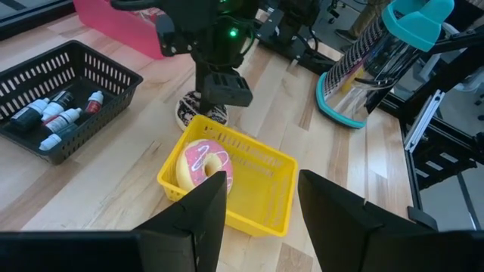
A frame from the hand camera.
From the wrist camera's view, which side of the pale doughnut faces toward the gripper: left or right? right
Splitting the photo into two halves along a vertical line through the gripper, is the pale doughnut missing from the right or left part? right
